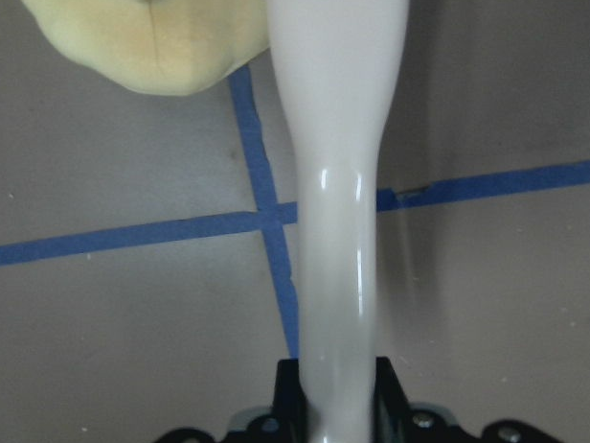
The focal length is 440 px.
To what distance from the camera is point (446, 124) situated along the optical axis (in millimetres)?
174

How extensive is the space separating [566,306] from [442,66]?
0.12 meters

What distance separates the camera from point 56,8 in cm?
13.3

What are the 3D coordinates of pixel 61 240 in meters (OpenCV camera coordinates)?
(-0.109, 0.009, 0.208)

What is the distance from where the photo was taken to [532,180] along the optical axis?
0.18 meters

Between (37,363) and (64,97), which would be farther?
(37,363)

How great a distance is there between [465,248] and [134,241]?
14.9 centimetres

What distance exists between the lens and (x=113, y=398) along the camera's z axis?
24.2 centimetres

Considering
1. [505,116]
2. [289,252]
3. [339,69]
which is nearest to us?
[339,69]

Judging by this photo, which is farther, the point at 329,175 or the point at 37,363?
the point at 37,363

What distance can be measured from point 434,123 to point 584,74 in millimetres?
56

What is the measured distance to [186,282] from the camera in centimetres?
21.1

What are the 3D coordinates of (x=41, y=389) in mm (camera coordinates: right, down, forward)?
(-140, 93, 245)

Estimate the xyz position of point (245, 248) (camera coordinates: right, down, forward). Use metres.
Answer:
(-0.022, 0.012, 0.202)

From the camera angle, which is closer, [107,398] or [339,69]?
[339,69]

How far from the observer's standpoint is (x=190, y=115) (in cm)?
18.2

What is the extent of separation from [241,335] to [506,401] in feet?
0.45

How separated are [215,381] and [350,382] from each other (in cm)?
12.4

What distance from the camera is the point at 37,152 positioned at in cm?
19.3

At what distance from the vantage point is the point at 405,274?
0.20 m

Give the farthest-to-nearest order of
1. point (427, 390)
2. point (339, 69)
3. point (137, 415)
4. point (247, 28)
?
point (137, 415) → point (427, 390) → point (247, 28) → point (339, 69)

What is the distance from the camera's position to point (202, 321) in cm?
21.9

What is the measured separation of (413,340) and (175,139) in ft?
0.47
